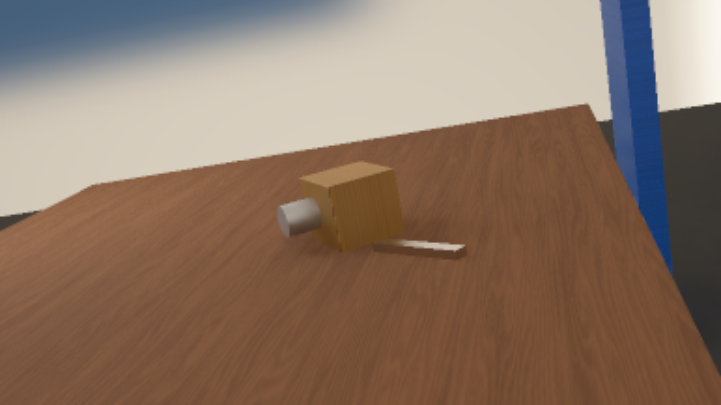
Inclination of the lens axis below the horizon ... 13°
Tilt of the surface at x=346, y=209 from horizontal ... 90°
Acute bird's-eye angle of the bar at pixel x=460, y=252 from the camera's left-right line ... 45°
